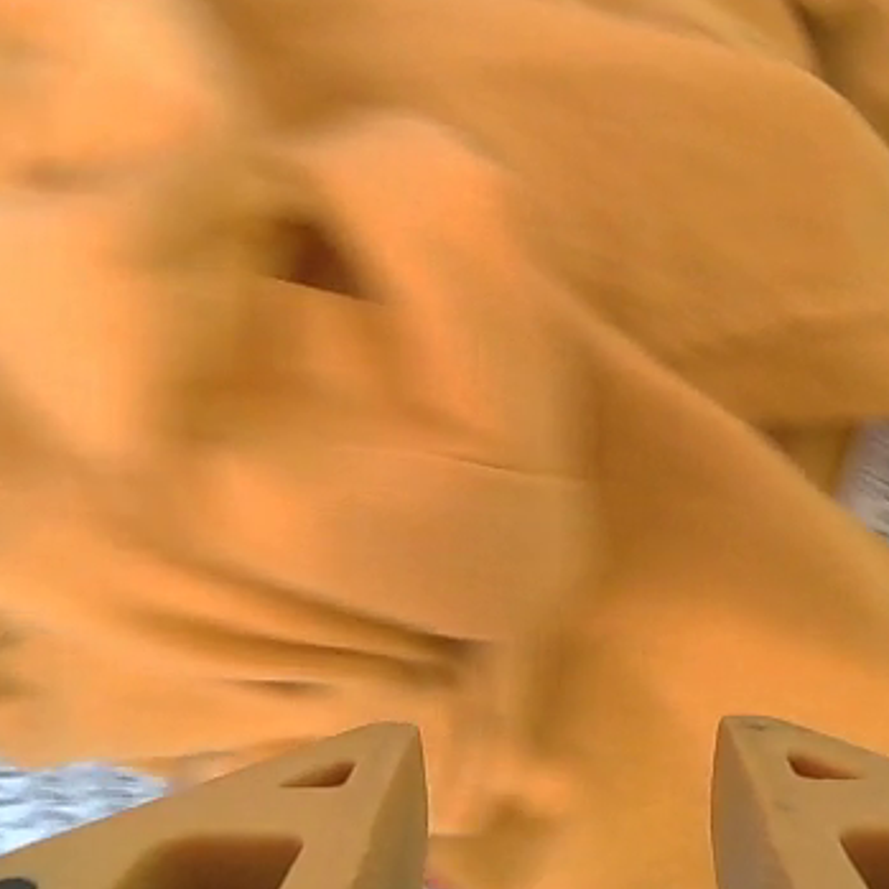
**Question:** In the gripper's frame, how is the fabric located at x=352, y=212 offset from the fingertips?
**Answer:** Left: 1.0 inches; up: 1.5 inches; forward: 2.0 inches.

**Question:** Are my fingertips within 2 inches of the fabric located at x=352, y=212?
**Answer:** No.

